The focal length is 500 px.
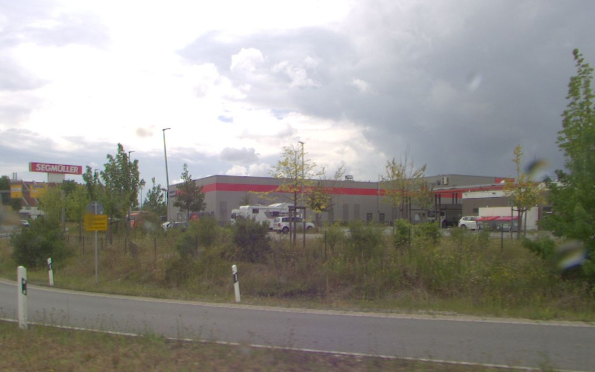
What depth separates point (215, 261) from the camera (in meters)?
19.6

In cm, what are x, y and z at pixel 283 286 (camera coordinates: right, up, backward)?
(-49, -323, -1658)

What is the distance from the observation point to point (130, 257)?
2391 cm

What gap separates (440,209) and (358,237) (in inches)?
2240

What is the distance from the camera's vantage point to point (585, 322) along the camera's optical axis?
1047 cm

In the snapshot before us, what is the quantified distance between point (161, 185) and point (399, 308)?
157ft

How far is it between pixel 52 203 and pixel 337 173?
26648 millimetres

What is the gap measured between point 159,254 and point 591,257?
15474mm

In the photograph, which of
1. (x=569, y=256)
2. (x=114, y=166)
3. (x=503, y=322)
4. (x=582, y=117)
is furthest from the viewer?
(x=114, y=166)

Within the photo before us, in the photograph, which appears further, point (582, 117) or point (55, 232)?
point (55, 232)

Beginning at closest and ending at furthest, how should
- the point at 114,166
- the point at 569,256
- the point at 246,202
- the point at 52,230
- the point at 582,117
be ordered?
the point at 569,256 < the point at 582,117 < the point at 52,230 < the point at 114,166 < the point at 246,202

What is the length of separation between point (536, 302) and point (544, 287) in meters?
1.27

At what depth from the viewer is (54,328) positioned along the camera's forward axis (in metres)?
7.56

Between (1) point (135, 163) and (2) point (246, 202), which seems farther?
(2) point (246, 202)

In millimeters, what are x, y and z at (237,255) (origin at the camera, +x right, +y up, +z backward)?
(-2406, -2662, -19757)

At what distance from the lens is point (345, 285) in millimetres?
16269

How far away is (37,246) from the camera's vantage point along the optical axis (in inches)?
1123

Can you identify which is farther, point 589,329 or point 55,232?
point 55,232

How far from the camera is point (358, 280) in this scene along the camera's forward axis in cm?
1616

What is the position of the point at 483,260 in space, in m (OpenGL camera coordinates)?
(5.84, -2.26, -16.04)

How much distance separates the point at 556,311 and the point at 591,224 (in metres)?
3.67

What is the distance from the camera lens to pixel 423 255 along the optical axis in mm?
16356

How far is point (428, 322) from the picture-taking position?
33.7 ft
